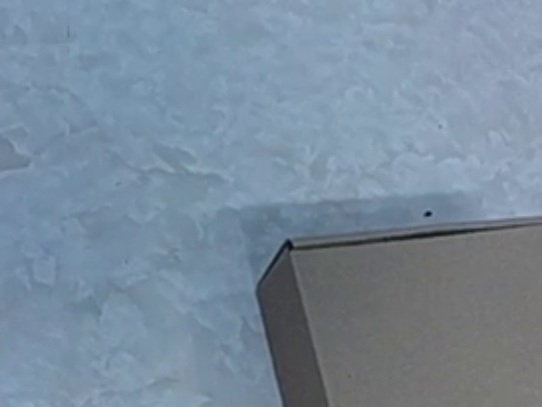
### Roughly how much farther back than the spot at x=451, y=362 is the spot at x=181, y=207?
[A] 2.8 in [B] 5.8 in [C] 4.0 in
[A] 2.8 in

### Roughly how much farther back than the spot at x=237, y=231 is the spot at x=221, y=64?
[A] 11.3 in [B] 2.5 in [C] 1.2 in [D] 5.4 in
[B] 2.5 in

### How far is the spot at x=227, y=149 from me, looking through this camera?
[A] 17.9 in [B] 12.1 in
[A] 17.9 in

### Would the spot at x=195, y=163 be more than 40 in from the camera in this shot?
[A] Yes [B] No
[B] No

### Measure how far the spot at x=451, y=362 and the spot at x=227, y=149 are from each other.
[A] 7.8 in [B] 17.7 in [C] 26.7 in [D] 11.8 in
[A] 7.8 in

